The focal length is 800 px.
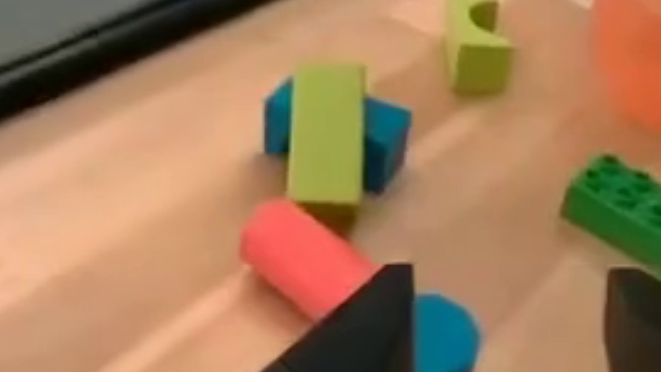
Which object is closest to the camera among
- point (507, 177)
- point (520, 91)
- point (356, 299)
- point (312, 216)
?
point (356, 299)

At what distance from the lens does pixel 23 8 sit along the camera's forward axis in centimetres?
211.5

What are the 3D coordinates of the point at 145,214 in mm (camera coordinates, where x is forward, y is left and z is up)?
(345, 76, -12)

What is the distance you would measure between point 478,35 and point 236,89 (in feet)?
0.427

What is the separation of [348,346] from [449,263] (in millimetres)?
257

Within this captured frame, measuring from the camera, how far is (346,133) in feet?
1.067

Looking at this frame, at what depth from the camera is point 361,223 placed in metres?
0.346

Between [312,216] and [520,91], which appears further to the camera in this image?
[520,91]

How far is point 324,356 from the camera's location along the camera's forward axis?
0.077 metres

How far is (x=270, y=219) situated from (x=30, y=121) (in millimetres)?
151

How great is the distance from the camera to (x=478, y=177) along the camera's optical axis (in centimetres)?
37.3

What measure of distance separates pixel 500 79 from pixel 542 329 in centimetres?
16.2

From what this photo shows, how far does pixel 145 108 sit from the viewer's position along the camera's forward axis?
402 millimetres

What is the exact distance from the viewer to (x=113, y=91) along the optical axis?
0.411 metres

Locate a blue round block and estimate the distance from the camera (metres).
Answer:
(436, 358), 0.218 metres

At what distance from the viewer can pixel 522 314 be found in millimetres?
310

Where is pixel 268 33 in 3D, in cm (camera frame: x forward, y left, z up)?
(46.1, 3.4, 8.8)

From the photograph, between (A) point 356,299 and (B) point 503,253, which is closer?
(A) point 356,299
